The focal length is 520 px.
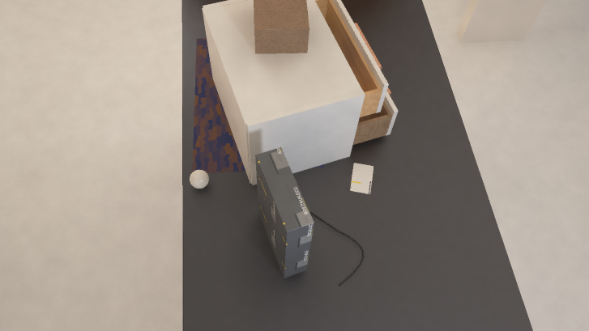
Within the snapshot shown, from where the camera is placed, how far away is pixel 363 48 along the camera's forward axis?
1.276 m

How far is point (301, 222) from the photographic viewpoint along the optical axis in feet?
3.325

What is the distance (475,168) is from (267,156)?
641 mm

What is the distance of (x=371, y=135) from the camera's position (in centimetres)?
141.5

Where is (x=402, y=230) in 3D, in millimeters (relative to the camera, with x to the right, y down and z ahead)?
(271, 163, 1321)

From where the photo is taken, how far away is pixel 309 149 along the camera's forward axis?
1.309 metres

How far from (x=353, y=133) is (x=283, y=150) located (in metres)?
0.187

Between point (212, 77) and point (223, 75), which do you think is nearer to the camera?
point (223, 75)

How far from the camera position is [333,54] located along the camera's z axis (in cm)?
124.0

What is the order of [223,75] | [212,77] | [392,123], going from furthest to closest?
[212,77], [392,123], [223,75]

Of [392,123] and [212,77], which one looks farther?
[212,77]

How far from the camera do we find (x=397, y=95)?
1.532 meters

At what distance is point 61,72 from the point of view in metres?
2.646

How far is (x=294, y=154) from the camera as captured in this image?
51.36 inches

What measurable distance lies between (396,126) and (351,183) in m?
0.231

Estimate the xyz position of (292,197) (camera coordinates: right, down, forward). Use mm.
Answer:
(-5, 64, 1039)

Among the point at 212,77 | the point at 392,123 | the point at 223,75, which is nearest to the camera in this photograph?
the point at 223,75

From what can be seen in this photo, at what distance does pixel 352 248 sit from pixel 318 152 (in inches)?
10.07

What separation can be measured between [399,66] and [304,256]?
0.720m

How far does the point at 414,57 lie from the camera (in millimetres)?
1610

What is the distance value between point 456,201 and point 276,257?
493 millimetres

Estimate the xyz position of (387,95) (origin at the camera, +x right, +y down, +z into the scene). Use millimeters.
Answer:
(245, -183, 1369)
